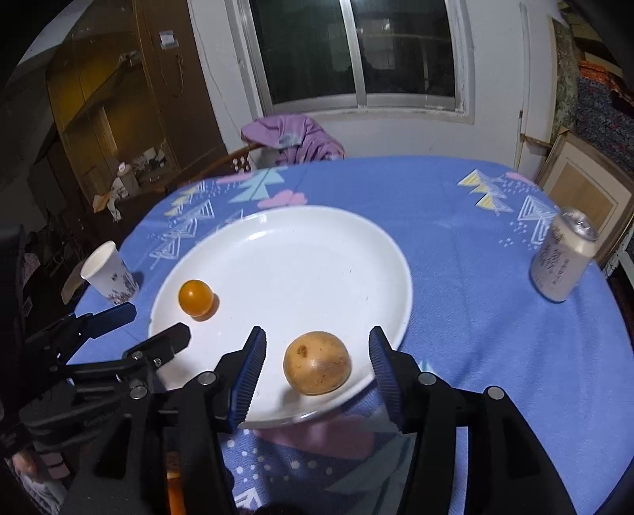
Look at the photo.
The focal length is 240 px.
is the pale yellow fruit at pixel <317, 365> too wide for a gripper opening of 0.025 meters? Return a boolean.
True
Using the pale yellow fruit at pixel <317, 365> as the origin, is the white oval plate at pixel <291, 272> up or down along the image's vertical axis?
Up.
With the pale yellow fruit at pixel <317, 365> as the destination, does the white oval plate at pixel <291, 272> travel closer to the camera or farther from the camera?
Closer.
